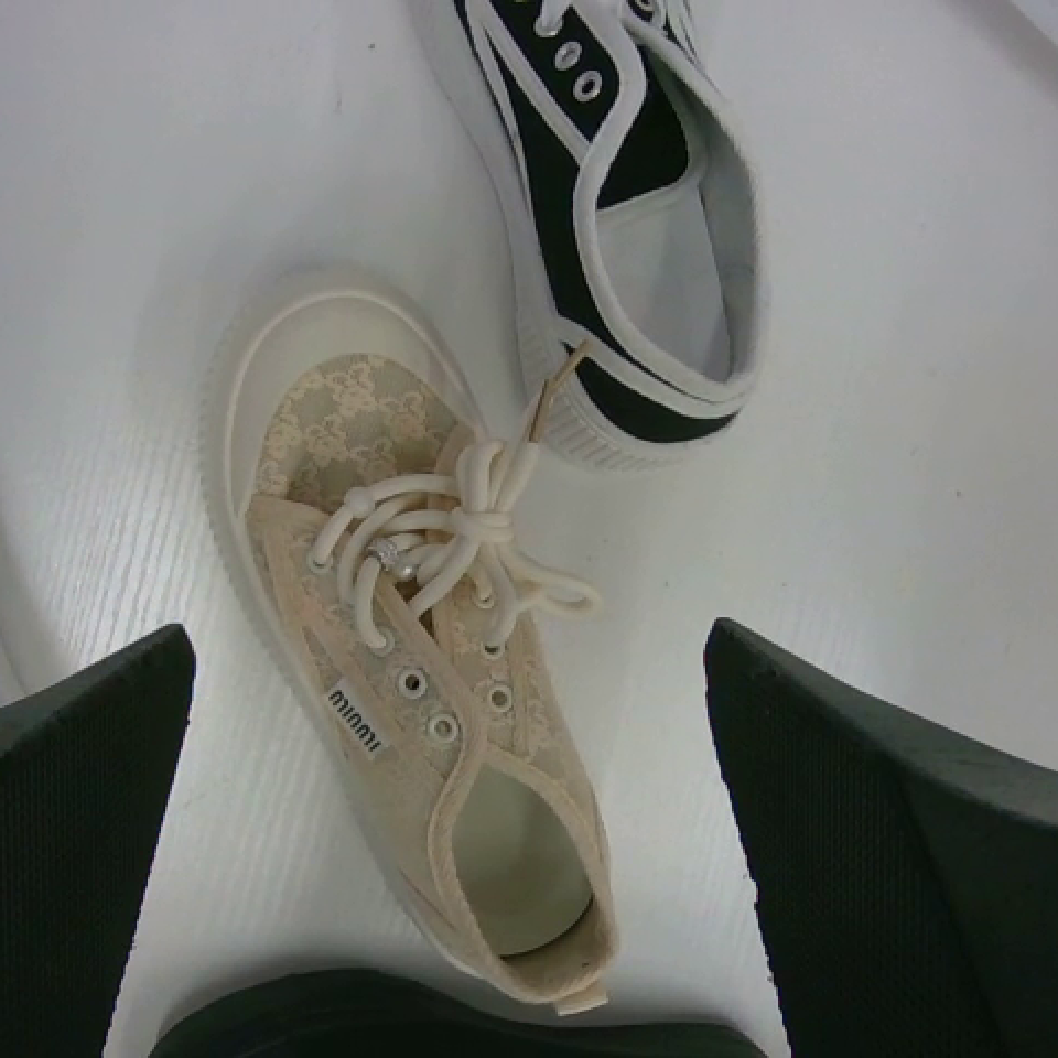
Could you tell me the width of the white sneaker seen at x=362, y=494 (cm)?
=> roughly 8.9cm
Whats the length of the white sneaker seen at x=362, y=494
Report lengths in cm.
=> roughly 23.5cm
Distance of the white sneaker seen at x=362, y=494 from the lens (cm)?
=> roughly 26.1cm
